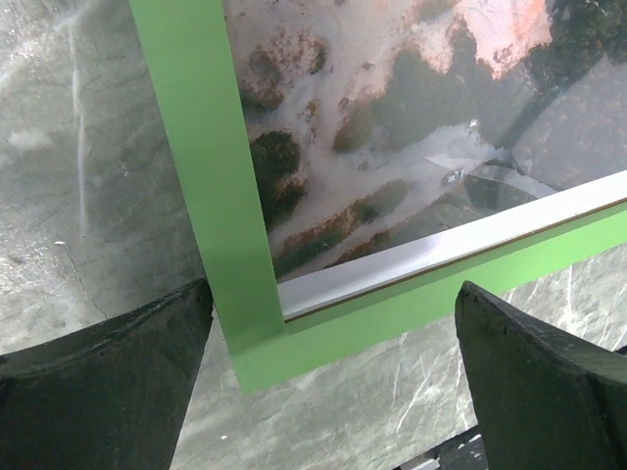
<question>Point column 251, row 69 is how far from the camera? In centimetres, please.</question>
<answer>approx. 12.4 centimetres</answer>
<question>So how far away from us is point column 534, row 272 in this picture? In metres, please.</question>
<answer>approx. 0.198 metres</answer>
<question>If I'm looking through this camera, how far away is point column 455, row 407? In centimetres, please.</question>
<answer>approx. 24.3 centimetres</answer>
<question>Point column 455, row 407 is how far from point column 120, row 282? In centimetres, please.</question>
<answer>approx. 19.8 centimetres</answer>
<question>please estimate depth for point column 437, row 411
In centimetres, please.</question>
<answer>approx. 23.8 centimetres</answer>
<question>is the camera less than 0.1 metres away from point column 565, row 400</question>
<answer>yep</answer>
